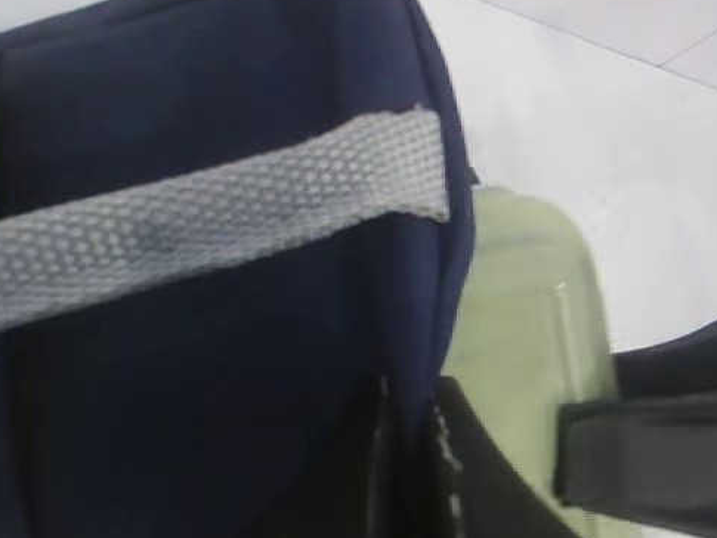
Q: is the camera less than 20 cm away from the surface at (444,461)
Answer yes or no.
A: yes
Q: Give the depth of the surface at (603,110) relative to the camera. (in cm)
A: 66.3
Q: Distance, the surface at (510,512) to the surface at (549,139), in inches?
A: 21.9
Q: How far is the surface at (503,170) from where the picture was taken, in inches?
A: 21.8
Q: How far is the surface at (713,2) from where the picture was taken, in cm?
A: 63.5
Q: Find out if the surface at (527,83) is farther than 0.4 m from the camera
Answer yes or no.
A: yes
